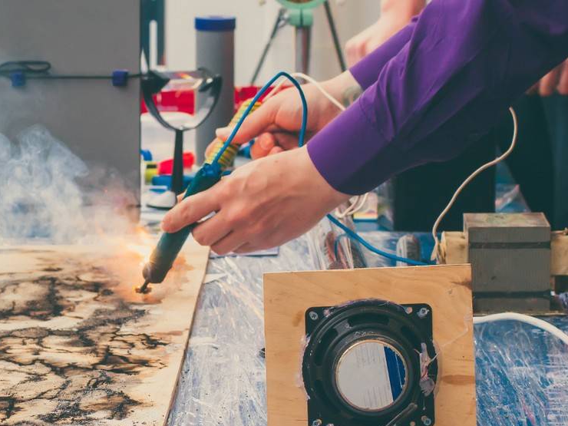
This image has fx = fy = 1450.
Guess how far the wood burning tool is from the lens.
1.44 m, roughly.
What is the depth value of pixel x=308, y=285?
Roughly 1.18 m from the viewpoint.
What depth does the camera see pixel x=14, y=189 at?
Estimated at 1.78 m.
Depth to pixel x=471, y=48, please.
1.22 m, roughly.
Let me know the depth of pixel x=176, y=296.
That's 1.53 m.
